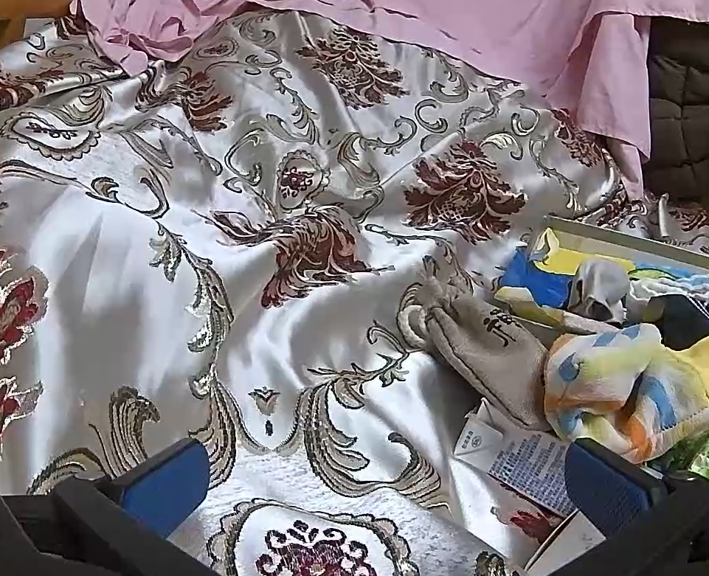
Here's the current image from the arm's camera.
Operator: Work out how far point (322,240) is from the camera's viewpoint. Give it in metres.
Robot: 0.398
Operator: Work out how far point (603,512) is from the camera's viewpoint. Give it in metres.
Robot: 0.105
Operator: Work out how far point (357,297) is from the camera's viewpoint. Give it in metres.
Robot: 0.369
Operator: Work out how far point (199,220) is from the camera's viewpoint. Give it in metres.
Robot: 0.348
